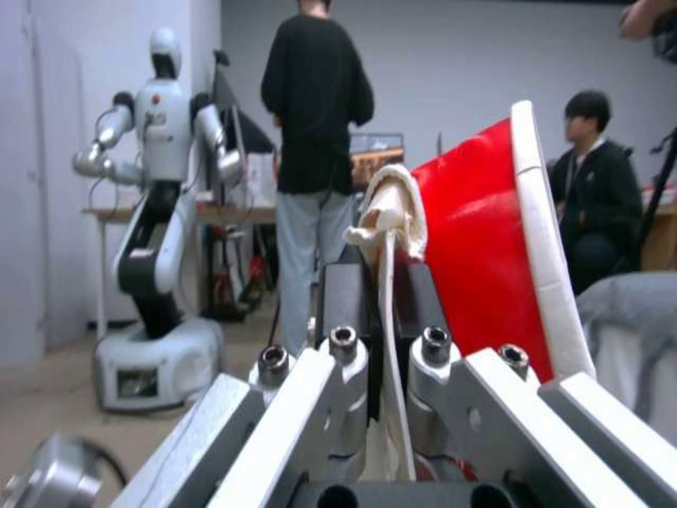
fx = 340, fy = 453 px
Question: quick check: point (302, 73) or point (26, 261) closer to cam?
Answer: point (302, 73)

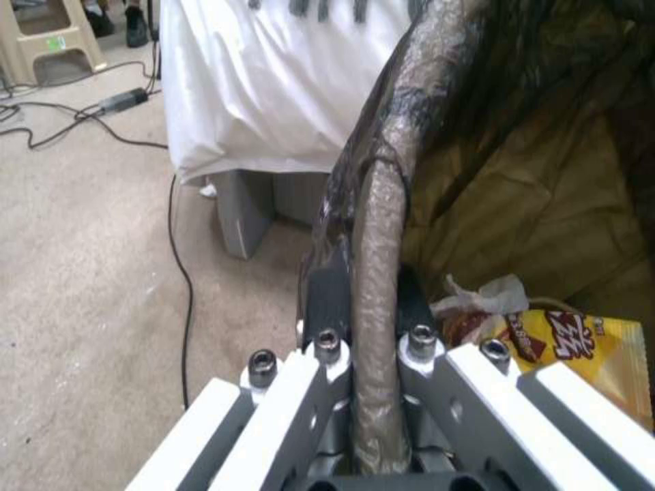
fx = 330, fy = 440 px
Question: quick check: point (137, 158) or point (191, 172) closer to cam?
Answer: point (191, 172)

